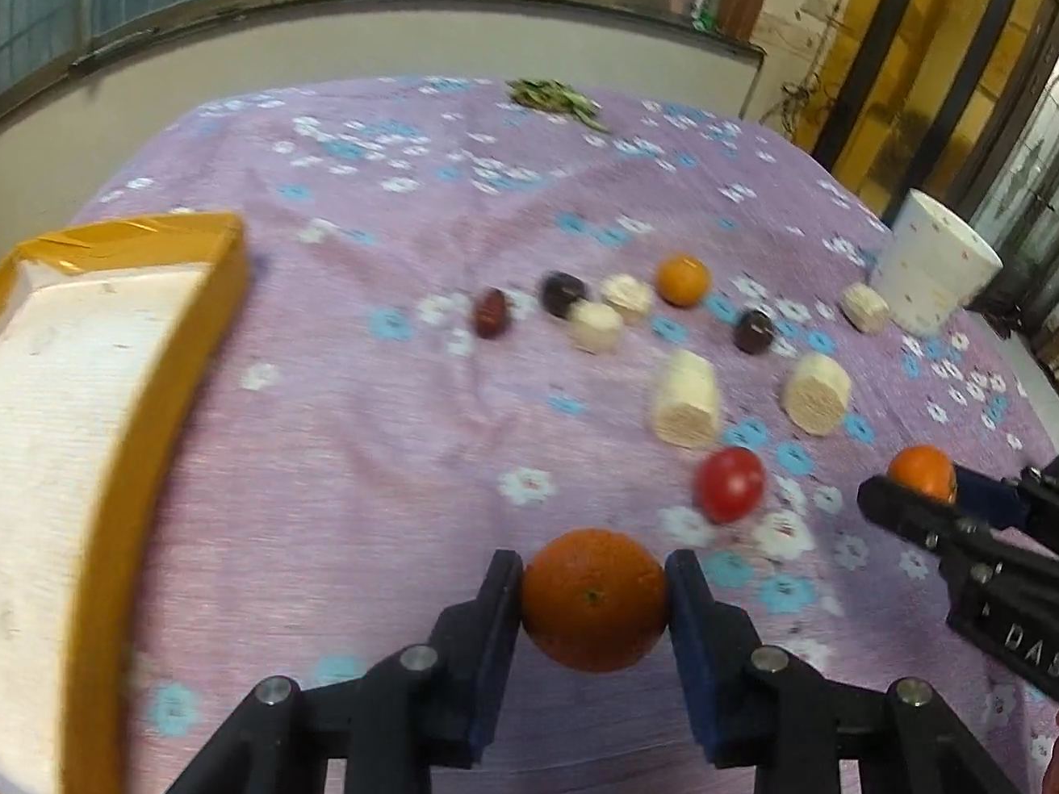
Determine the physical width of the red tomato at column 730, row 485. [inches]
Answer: 1.3 in
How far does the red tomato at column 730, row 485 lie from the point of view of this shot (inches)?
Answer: 7.4 in
